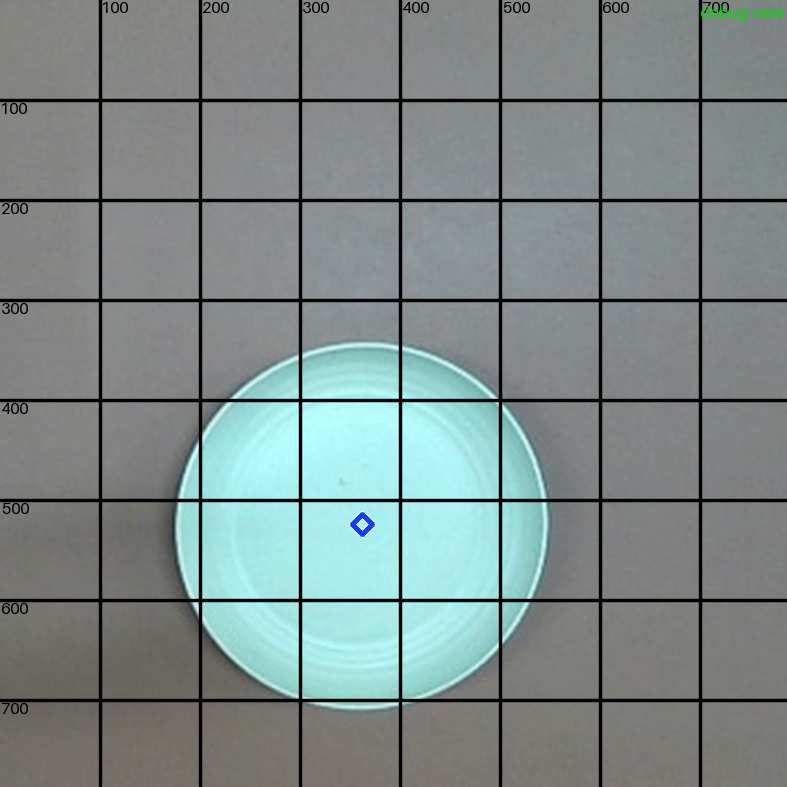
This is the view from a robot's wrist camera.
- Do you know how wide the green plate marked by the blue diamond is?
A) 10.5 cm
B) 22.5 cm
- B
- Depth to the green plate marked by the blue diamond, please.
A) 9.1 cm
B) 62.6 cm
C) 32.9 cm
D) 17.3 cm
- B
